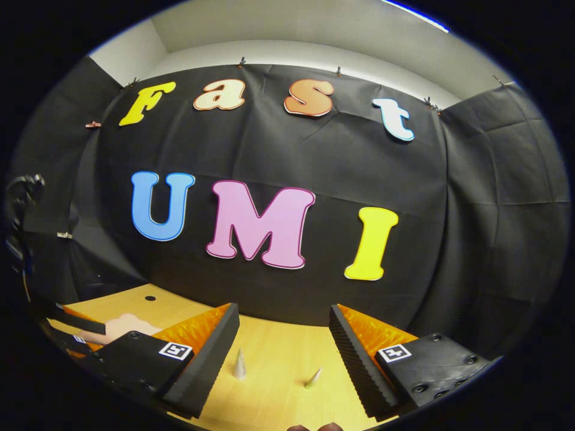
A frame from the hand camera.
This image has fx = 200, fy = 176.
distance from the surface at [187, 148] to the surface at [189, 307] (m): 0.767
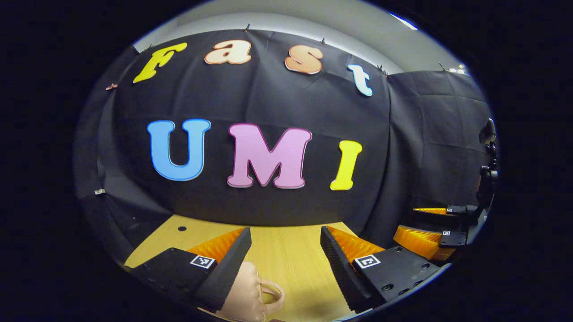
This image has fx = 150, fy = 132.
distance from the surface at [197, 128] to the light wooden table at [286, 255] (m): 0.768
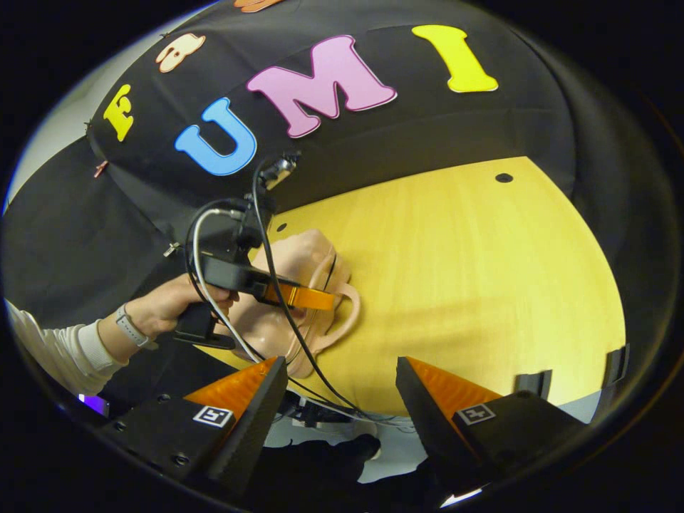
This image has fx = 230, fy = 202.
distance from the surface at [335, 101] to the counter at [483, 285] (m): 0.658
